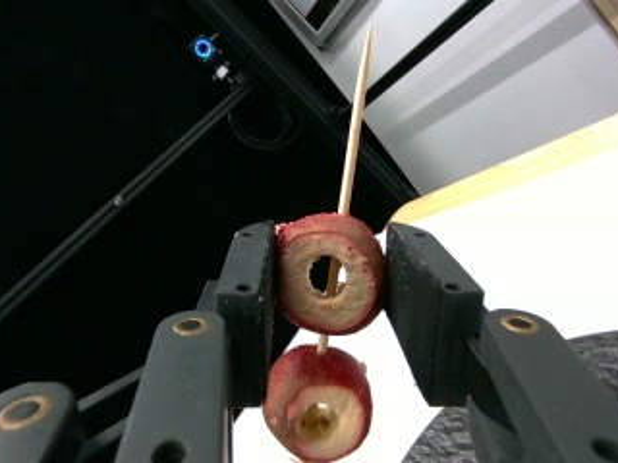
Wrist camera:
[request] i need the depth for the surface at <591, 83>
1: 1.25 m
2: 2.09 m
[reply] 1
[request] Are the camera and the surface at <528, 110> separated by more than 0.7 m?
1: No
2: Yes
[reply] 2
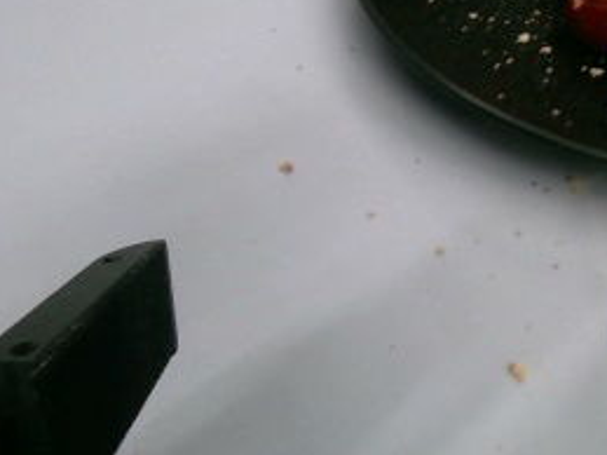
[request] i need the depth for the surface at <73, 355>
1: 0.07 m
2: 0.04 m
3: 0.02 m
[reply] 1
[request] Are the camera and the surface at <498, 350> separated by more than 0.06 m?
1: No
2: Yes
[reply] 2
